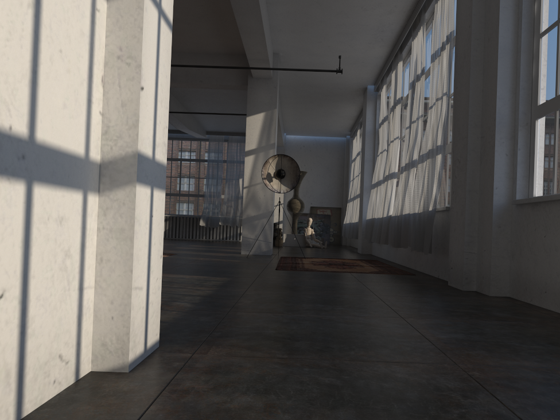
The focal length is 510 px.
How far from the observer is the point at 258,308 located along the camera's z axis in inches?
132

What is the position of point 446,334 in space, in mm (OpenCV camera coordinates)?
(894, 671, 2682)

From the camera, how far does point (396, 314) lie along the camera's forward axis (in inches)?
131

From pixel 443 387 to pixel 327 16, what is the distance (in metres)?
7.48

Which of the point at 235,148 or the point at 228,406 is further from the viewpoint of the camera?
the point at 235,148

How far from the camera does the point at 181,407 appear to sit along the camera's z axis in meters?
1.51

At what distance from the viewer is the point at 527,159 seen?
14.5 feet

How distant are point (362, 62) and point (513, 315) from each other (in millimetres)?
7870

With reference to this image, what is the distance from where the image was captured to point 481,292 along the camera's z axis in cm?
468

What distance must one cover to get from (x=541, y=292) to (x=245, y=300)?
90.6 inches

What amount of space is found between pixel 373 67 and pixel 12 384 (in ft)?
33.6

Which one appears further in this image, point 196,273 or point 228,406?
point 196,273

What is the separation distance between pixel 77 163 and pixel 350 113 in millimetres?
13763

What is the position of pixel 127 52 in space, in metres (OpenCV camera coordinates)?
(-0.55, -0.57, 1.89)

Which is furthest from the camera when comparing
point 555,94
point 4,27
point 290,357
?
point 555,94

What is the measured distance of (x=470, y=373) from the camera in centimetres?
194

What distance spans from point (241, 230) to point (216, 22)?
34.8ft

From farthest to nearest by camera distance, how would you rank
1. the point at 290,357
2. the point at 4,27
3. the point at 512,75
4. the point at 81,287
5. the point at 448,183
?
the point at 448,183 > the point at 512,75 > the point at 290,357 > the point at 81,287 > the point at 4,27

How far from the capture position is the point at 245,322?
2.86 metres

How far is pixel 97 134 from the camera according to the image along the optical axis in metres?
1.84

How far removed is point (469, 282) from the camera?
4844 millimetres

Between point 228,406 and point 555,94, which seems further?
point 555,94

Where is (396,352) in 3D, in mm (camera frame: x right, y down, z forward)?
(523, 641, 2251)
